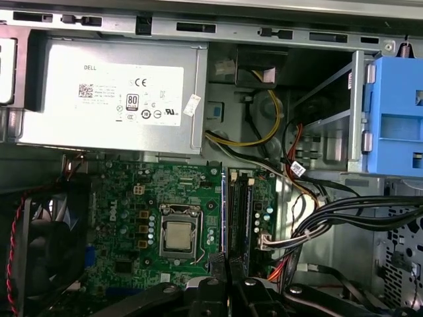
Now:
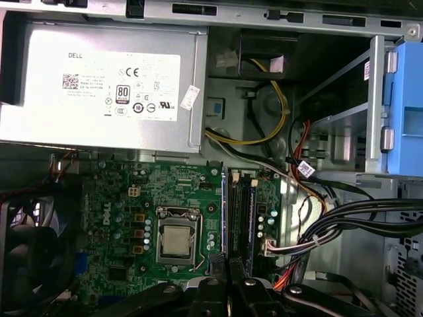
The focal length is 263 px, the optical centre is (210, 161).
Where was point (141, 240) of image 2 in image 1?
[146, 235]
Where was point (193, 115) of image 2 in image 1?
[194, 121]
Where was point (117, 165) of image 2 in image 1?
[123, 165]
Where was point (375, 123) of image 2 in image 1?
[355, 128]
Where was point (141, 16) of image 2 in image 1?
[149, 33]
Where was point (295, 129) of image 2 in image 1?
[289, 132]
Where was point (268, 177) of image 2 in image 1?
[264, 177]
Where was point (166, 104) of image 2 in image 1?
[171, 110]
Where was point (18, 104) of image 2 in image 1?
[39, 111]
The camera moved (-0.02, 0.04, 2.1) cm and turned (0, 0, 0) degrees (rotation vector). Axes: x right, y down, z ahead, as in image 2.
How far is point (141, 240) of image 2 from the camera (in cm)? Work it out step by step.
Match in image 1: (146, 235)
Lens distortion: small
With the camera's turn undone = (146, 235) rotated by (0, 0, 0) degrees = (146, 235)
Disparity in x = 146 - 141 = 5 px, too small to triangulate
Depth by eye ≈ 30.3 cm
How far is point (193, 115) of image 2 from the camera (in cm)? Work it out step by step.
Match in image 1: (194, 121)
Lens distortion: small
With the camera's turn undone = (194, 121) rotated by (0, 0, 0) degrees = (194, 121)
Disparity in y = 121 - 115 = 6 px, too small to triangulate
Depth by eye ≈ 16.6 cm
